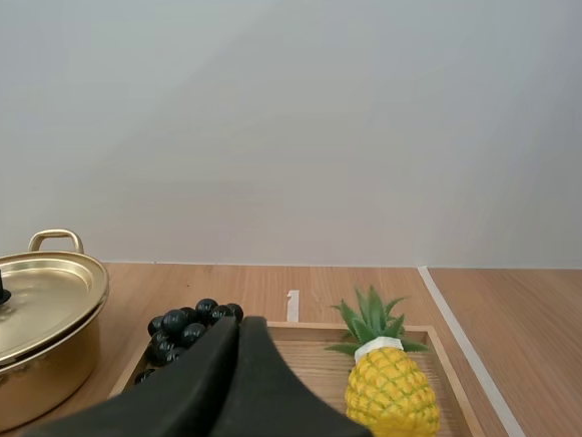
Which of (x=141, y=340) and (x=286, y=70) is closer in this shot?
(x=141, y=340)

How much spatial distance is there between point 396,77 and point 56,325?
1.276ft

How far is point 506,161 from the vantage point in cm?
45.0

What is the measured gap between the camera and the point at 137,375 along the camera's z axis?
0.934 ft

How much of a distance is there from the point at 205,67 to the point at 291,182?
0.520 ft

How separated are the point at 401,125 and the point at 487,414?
0.293 m

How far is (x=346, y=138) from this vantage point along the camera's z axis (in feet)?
1.460

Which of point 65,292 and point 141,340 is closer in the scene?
point 65,292

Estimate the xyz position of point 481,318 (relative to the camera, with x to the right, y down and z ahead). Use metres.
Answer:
(0.199, 0.104, 0.403)

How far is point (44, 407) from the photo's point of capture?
284mm

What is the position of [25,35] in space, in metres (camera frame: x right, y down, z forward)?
(-0.284, -0.195, 0.412)

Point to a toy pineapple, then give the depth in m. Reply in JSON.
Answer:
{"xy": [393, 390], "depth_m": 0.233}

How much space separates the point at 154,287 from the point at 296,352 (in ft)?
0.688

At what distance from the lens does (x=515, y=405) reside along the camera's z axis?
0.298 m

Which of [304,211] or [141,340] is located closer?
[141,340]

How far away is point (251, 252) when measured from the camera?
1.660 feet

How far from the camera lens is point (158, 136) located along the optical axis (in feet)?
1.479

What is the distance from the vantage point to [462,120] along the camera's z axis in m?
0.433
